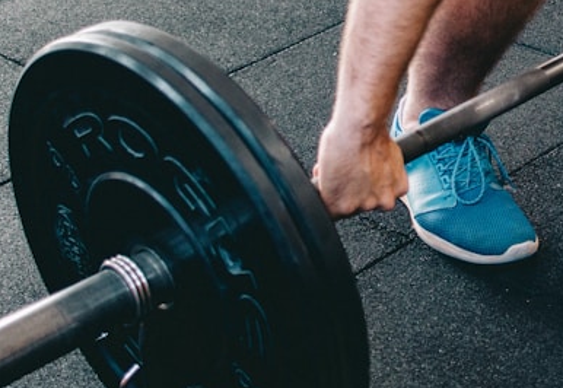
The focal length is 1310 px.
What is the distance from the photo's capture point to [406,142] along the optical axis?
55.5 inches

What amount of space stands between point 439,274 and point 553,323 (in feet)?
0.62

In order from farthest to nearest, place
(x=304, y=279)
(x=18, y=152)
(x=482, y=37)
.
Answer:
(x=482, y=37)
(x=18, y=152)
(x=304, y=279)

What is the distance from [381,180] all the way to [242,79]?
40.5 inches

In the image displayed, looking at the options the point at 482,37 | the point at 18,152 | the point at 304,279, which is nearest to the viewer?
the point at 304,279

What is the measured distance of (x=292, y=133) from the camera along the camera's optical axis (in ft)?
7.13

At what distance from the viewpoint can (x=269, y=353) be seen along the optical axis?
4.23ft

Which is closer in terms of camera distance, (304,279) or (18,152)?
(304,279)

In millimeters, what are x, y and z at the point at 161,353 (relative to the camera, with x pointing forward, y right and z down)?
(1429, -126, 169)

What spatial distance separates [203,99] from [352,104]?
188 millimetres

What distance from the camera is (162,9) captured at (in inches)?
102

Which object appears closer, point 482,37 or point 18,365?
point 18,365

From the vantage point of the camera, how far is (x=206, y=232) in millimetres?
1284

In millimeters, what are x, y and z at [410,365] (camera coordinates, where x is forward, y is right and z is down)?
(1674, 164, 218)

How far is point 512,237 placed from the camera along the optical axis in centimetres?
182

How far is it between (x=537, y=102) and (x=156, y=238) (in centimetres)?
106

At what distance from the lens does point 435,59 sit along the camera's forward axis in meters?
1.86

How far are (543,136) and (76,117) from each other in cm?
99

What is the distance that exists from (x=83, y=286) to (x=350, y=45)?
35 cm

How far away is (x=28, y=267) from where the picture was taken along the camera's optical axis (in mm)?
1904

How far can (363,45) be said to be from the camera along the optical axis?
132cm

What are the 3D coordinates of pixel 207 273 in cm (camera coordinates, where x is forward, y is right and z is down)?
(130, -7, 8)

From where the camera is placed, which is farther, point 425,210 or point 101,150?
point 425,210
